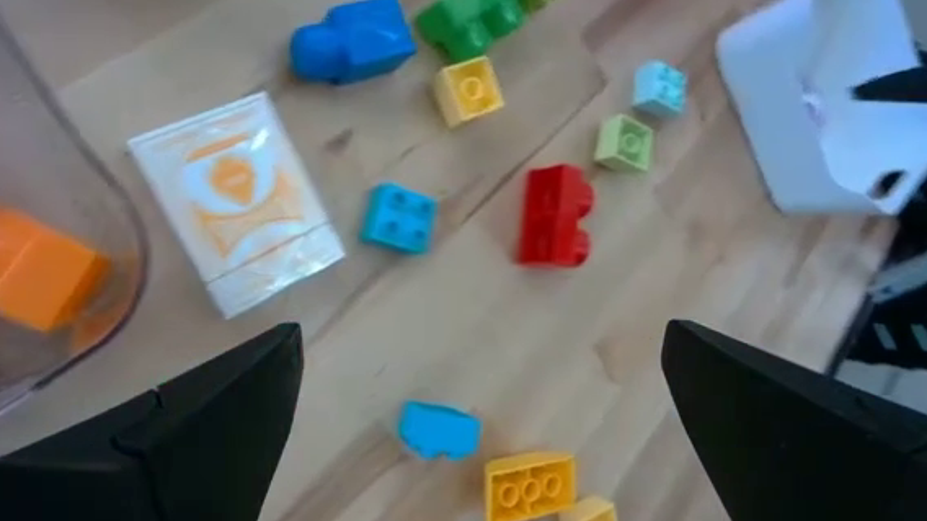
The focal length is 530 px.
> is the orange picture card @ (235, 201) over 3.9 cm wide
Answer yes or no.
Yes.
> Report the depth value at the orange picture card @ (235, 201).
24.8 cm.
